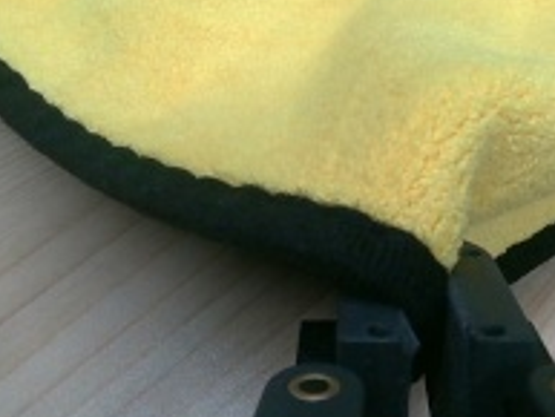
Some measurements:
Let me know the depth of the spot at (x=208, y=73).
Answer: approx. 16.5 centimeters
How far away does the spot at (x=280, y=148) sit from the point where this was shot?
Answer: approx. 13.0 centimeters
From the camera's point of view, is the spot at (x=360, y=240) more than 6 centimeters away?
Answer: yes
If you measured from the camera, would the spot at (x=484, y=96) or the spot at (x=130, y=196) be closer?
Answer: the spot at (x=484, y=96)
